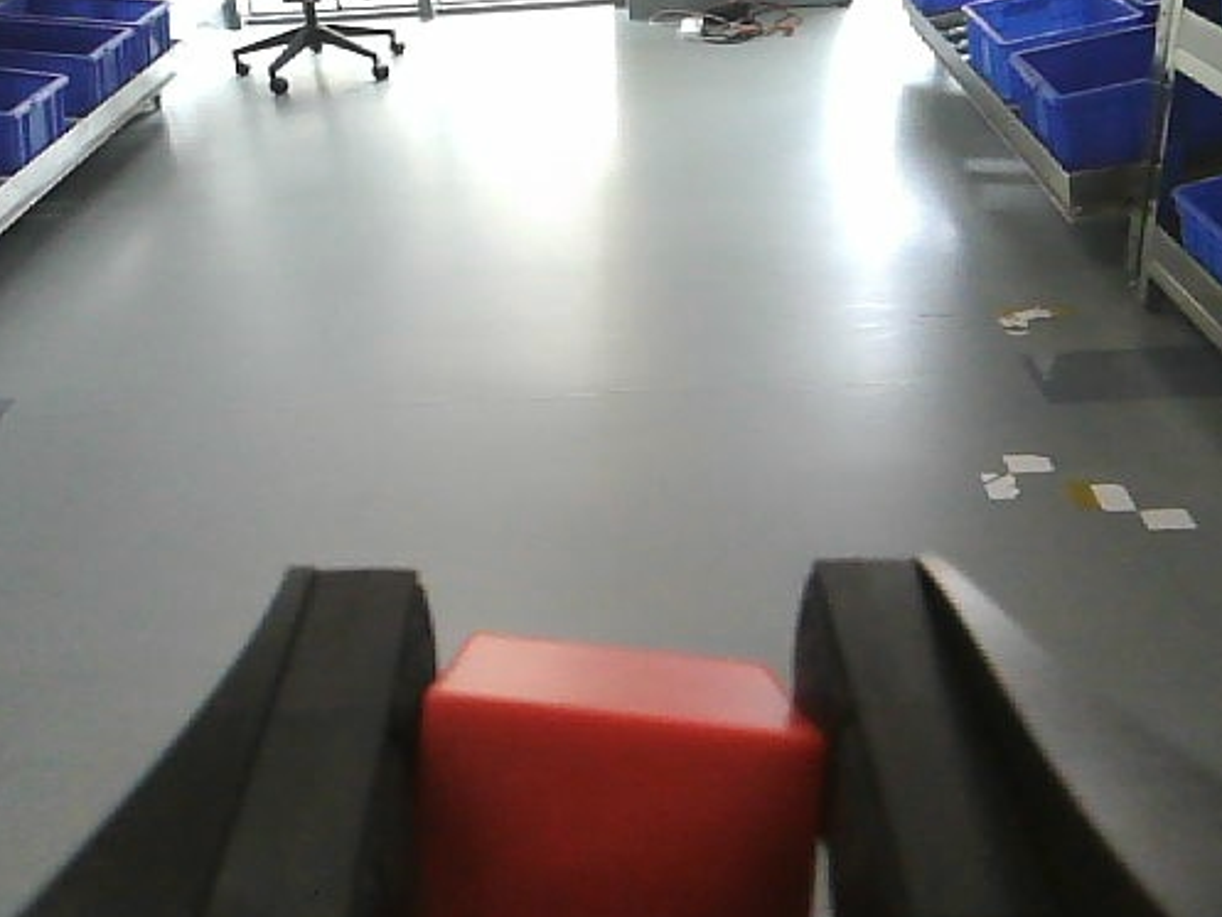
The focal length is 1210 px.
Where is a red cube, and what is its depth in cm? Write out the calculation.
Position in the image: (613, 795)
Opposite edges: (419, 789), (819, 789)
Span in the image = 819 − 419 = 400 px
Actual span ≈ 3.2 cm
Depth = focal length × actual span ÷ span in the image = 1210 × 3.2 ÷ 400 = 9.7 cm
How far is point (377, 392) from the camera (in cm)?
227.7
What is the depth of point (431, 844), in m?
0.099
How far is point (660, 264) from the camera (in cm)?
271.4
